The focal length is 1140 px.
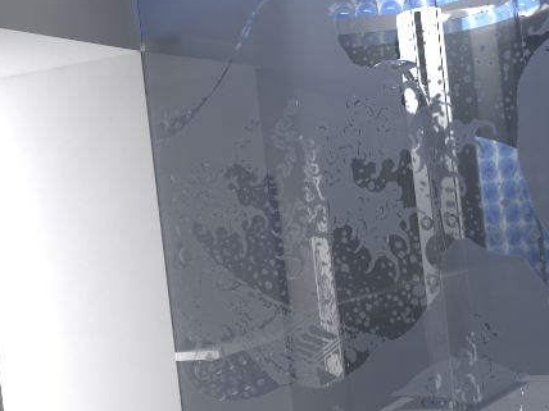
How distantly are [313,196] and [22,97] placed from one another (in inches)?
50.3

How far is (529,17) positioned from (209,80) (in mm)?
1133

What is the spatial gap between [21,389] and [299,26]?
5.94 ft

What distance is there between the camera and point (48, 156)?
4.33m

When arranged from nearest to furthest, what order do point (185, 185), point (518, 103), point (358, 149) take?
point (518, 103), point (358, 149), point (185, 185)

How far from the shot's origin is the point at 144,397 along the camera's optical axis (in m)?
4.19

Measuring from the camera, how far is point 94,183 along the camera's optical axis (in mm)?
4248

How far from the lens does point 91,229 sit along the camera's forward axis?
4.26 meters

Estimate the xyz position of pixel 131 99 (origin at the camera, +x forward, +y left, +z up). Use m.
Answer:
(4.16, 0.52, 0.39)

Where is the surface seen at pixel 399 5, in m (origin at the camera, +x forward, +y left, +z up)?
(3.68, -0.40, 0.64)

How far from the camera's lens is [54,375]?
4366mm

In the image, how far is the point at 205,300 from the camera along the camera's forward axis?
13.2 feet

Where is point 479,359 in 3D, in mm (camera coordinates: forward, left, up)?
(3581, -648, -488)

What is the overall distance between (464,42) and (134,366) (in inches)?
66.9

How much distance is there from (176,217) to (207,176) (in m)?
0.19

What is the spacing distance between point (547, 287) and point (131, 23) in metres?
1.74

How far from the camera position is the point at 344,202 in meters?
3.79

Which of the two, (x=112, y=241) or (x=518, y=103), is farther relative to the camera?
(x=112, y=241)

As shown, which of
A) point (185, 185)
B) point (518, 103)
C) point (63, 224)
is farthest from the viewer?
point (63, 224)

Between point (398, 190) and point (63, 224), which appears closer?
point (398, 190)

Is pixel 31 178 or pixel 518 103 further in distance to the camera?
pixel 31 178

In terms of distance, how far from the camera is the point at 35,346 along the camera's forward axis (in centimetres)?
440

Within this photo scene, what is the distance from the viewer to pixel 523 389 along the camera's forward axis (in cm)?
352
